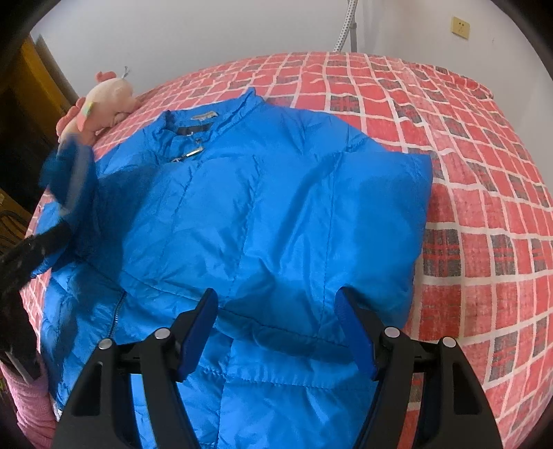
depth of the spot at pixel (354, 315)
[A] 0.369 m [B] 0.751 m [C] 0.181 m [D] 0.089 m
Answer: [D] 0.089 m
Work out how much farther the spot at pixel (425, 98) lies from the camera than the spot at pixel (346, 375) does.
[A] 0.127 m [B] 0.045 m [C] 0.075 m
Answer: [A] 0.127 m
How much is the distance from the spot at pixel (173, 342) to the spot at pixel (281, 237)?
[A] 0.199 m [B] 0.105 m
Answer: [B] 0.105 m
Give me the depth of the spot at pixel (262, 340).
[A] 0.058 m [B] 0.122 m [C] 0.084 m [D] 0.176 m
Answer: [B] 0.122 m
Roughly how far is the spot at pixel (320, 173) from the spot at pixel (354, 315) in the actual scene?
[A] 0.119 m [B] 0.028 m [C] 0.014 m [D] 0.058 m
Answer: [A] 0.119 m
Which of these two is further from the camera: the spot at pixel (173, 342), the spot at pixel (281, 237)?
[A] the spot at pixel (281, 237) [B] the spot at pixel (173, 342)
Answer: [A] the spot at pixel (281, 237)
